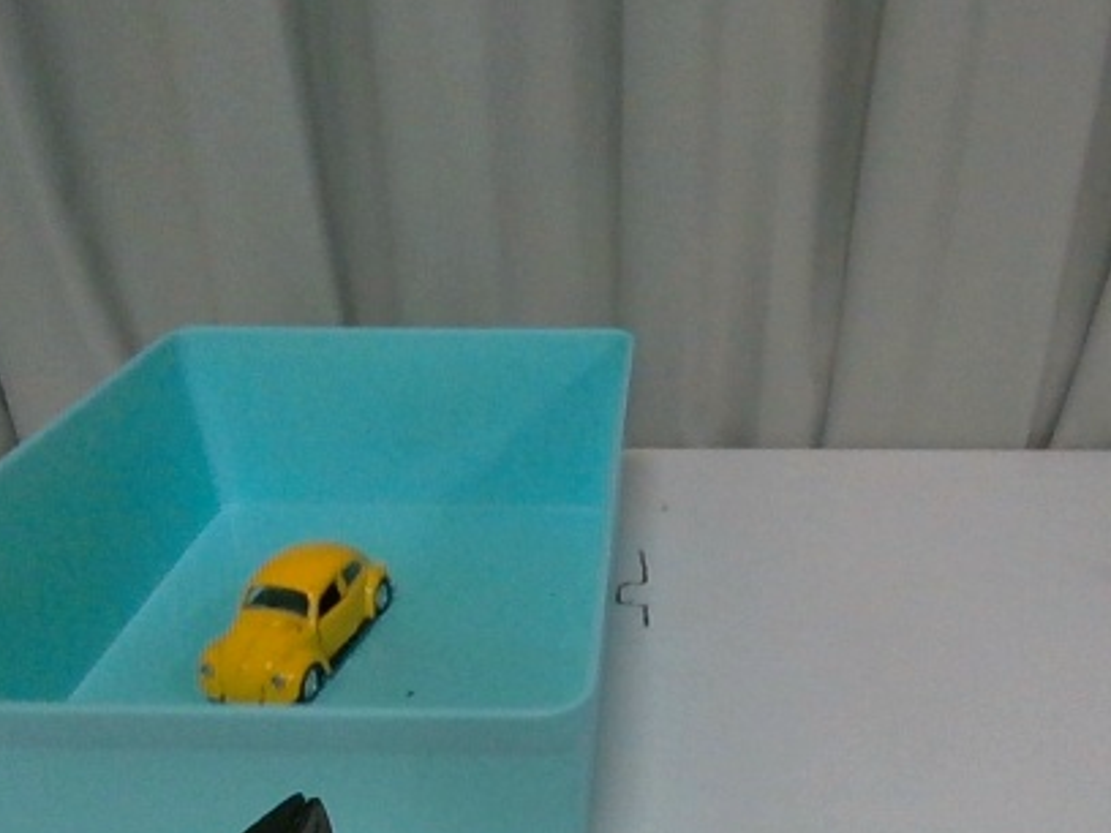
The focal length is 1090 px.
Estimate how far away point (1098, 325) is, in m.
0.594
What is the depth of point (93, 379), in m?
0.592
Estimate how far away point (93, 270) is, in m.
0.570
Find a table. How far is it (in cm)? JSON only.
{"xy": [1036, 728], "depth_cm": 46.6}
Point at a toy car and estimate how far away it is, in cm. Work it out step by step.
Location: (295, 622)
Edges: (243, 597), (334, 661)
Size in the image = sqrt((334 - 243)**2 + (661 - 597)**2) = 111 px
Real size ~ 4.6 cm
Distance = focal length * real size / size in the image = 1090 * 4.6 / 111 = 45.2 cm
